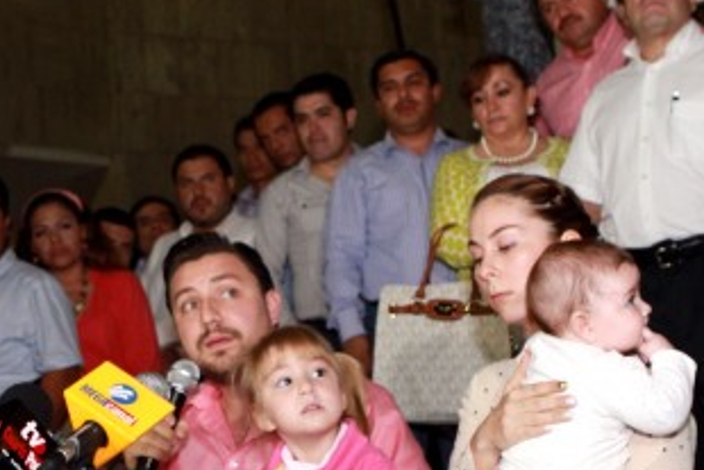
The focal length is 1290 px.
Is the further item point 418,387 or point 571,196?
point 418,387

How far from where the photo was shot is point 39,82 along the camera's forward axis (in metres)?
9.37

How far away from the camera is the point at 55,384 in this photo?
148 inches

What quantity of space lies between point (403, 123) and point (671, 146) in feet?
3.48

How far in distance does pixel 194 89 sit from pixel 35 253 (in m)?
5.45

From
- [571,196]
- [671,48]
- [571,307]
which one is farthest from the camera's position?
[671,48]

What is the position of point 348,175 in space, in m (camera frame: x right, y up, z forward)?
(-0.01, 0.18, 4.01)

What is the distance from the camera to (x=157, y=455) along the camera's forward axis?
215 cm

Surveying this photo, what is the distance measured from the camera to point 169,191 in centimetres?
956

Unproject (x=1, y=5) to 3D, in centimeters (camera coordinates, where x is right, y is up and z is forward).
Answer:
(-254, 166, 939)

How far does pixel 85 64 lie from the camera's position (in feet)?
31.5

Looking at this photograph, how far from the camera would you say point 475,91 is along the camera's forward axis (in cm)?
361

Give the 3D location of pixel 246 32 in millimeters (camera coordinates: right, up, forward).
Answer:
(-827, 1581, 10134)

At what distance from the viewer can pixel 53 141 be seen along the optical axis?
9327 millimetres

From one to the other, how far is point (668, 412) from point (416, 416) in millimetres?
1698

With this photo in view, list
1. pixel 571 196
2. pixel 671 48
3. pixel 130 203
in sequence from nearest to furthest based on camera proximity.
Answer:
pixel 571 196, pixel 671 48, pixel 130 203

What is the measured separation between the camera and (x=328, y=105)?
4425 mm

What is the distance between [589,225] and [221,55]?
8122 millimetres

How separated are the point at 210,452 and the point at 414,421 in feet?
3.43

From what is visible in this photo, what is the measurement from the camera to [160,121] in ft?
31.9

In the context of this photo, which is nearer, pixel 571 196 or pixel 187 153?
pixel 571 196

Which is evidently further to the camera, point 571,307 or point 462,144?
point 462,144

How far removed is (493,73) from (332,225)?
28.8 inches
